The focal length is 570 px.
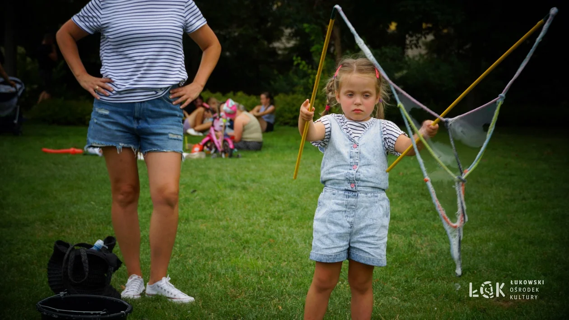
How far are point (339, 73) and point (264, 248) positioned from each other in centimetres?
208

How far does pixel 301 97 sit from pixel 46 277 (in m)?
15.9

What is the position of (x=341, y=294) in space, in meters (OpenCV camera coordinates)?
(0.35, 0.84, 3.52)

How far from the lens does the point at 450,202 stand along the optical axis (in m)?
2.45

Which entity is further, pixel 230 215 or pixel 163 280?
pixel 230 215

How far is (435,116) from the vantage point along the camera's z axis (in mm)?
2533

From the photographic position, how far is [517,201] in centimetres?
640

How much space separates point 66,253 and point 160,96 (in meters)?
0.96

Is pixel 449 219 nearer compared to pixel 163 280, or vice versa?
pixel 449 219

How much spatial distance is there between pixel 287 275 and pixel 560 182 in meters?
5.30

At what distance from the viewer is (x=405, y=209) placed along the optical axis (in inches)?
229

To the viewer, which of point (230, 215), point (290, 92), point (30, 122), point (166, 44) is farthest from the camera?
point (290, 92)

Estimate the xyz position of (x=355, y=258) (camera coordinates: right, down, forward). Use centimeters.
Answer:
(33, 46, 265)

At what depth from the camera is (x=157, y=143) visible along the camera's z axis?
3135 mm

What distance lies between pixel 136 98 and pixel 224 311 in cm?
129

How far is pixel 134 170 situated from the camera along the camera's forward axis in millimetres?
3234

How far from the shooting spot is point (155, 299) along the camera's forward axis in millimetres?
3307

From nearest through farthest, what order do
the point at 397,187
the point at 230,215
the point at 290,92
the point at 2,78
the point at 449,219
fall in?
the point at 449,219 → the point at 230,215 → the point at 397,187 → the point at 2,78 → the point at 290,92

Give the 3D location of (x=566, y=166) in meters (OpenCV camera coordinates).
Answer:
(4.54, 0.11, 9.13)

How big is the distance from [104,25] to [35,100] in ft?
60.4

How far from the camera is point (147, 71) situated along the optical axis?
10.2ft

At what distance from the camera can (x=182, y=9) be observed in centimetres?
320

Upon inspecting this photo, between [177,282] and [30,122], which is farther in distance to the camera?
[30,122]
